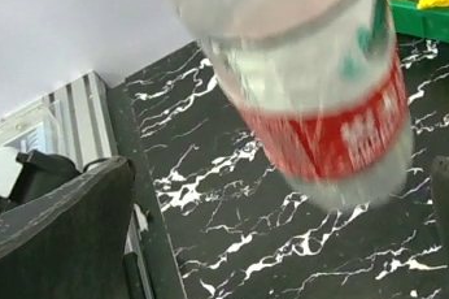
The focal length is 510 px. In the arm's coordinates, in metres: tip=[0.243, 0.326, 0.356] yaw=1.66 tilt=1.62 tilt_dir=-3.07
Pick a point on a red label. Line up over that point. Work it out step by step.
Red label: pixel (313, 146)
Going straight down, the gripper lands: below the picture
Error right in the picture ~ 0.006 m
Error up in the picture ~ 0.015 m
Picture right, in the arm's axes = (cos(yaw), sin(yaw)) = (cos(1.66), sin(1.66)) = (-0.089, 0.996)
Picture up, in the arm's axes = (-sin(yaw), cos(yaw)) = (-0.996, -0.089)
Move = error right * picture right + error up * picture up = 0.006 * (-0.089, 0.996) + 0.015 * (-0.996, -0.089) = (-0.015, 0.005) m
Goal = tip + move = (0.243, 0.326) + (-0.015, 0.005) = (0.228, 0.331) m
Length of the move = sqrt((-0.015)**2 + 0.005**2) = 0.016 m
Lined up before moving (within 0.02 m)? 0.016 < 0.02, so yes
